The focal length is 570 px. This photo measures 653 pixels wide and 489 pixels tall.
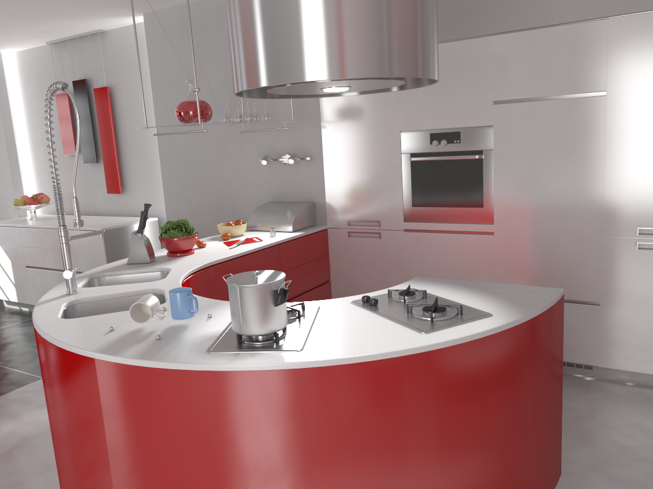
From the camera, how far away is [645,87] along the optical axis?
2924 millimetres

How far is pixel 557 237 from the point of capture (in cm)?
329

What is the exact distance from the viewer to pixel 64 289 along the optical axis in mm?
2654

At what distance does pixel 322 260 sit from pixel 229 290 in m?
2.32

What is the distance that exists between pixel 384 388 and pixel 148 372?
2.32 ft

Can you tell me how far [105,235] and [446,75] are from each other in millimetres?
3041

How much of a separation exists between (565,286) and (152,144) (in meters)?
3.71

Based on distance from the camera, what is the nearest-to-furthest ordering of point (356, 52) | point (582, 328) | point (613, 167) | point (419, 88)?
1. point (356, 52)
2. point (613, 167)
3. point (582, 328)
4. point (419, 88)

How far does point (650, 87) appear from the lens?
2.91 meters

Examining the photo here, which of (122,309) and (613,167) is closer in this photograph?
(122,309)

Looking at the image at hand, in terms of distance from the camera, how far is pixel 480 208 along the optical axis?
11.5ft

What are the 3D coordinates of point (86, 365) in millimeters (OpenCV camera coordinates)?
(-775, 390, 1825)

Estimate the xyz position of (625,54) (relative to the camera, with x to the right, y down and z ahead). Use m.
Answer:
(1.55, -0.99, 2.94)

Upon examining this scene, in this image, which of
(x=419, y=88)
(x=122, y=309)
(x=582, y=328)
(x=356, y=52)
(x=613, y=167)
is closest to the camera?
(x=356, y=52)

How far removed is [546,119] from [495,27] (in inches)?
24.0

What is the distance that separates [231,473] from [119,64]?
451 cm

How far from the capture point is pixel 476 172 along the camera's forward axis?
3462mm

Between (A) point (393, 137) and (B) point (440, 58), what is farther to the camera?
(A) point (393, 137)

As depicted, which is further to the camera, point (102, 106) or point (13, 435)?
point (102, 106)

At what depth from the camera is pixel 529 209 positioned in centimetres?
334

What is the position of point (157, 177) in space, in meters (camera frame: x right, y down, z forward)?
(-1.55, -0.61, 5.21)

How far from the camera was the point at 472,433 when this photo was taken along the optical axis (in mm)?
1800

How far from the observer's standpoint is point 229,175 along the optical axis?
449cm
